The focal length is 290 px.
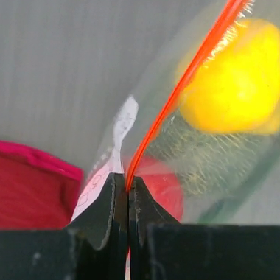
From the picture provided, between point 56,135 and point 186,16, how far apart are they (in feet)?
0.800

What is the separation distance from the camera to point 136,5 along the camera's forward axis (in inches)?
15.11

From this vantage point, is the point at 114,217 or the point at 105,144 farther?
the point at 105,144

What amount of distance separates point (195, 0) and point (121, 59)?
0.119m

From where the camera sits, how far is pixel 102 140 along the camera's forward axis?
407 millimetres

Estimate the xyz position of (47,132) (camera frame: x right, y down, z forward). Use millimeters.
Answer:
(-139, -12, 433)

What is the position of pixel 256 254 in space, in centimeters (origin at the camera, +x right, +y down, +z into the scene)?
(1.3, 1.3, 3.2)

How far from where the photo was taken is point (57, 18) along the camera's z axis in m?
0.419

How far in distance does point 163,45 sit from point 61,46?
0.496 feet

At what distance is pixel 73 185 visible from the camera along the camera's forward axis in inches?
15.85

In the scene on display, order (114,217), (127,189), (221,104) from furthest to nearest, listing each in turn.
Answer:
1. (221,104)
2. (127,189)
3. (114,217)

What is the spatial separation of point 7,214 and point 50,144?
0.400 feet

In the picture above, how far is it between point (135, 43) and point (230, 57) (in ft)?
0.742

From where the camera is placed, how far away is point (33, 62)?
1.424 ft

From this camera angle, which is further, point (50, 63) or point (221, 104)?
point (50, 63)

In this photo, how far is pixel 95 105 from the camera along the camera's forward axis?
1.338 ft

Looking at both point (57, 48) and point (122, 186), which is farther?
point (57, 48)

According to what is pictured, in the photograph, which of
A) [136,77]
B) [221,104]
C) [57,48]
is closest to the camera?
[221,104]

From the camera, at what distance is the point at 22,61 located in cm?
44.0

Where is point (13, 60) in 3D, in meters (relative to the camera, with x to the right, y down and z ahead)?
(-0.196, -0.123, 0.445)

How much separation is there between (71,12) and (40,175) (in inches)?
9.23

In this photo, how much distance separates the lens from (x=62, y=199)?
391 millimetres

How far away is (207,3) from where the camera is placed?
357 millimetres
